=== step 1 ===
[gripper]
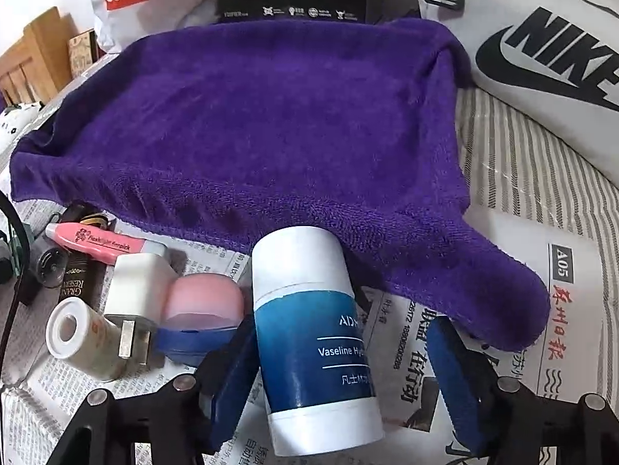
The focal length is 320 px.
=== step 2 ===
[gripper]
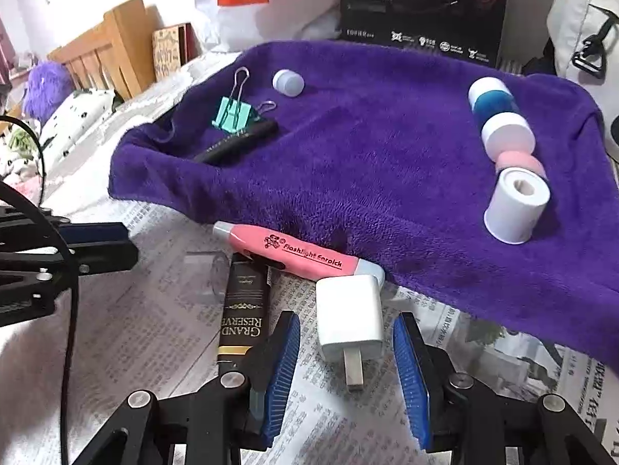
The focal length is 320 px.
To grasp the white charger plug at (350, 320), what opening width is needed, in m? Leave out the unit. 0.025
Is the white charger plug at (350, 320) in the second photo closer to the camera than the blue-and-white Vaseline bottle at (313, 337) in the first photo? No.
